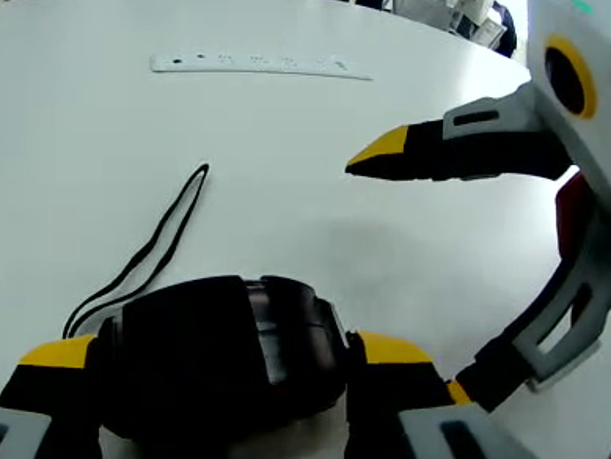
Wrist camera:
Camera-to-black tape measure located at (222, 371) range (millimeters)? Around 75 millimeters
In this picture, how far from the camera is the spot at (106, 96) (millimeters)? Around 254 millimeters
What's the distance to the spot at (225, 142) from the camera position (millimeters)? Around 256 millimeters
